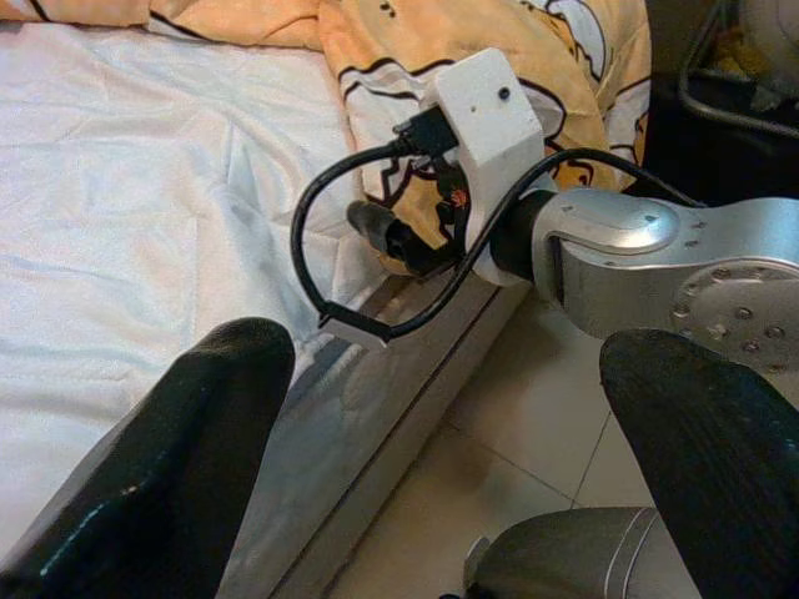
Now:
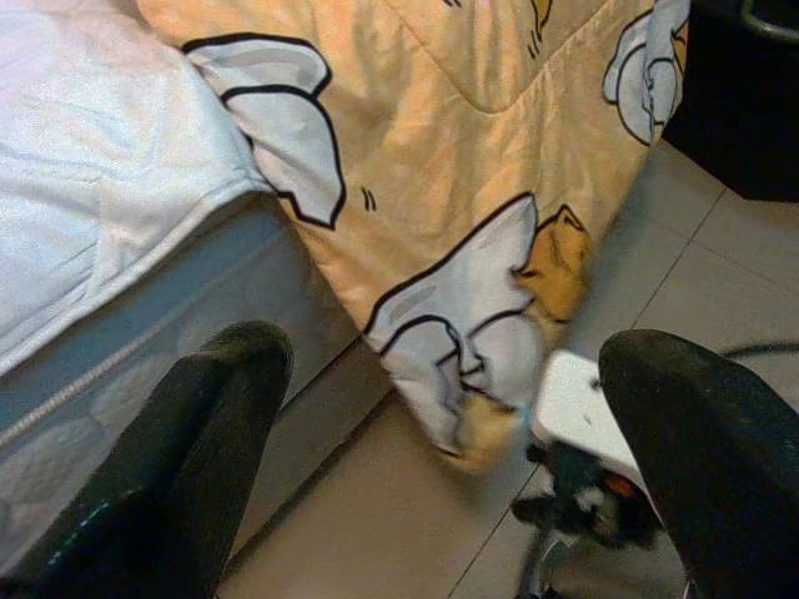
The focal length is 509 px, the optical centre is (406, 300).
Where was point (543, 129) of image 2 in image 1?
hidden
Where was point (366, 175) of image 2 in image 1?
hidden
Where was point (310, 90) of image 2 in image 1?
hidden
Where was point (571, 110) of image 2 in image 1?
hidden
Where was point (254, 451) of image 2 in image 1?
on the gripper
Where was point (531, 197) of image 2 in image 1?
hidden
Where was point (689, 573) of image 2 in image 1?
on the gripper
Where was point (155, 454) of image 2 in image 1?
on the gripper
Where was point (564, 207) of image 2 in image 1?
hidden
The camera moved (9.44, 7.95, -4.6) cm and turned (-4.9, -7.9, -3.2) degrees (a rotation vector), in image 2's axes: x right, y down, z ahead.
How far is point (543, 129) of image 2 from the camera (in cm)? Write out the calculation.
Same point in image 1: hidden, so can't triangulate
Depth ≈ 52.6 cm
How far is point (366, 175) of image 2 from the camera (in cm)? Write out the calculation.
Same point in image 1: hidden, so can't triangulate
Depth ≈ 40.3 cm
